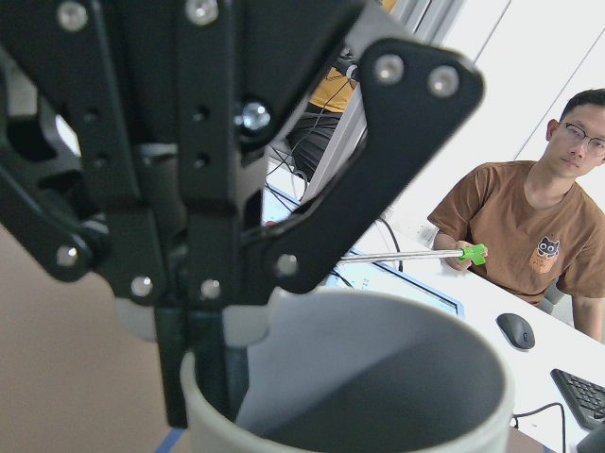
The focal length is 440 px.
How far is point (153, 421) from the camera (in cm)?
38.7
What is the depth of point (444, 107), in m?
0.082
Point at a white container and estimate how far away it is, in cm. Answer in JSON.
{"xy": [364, 372], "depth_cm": 15.8}
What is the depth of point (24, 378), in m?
0.372
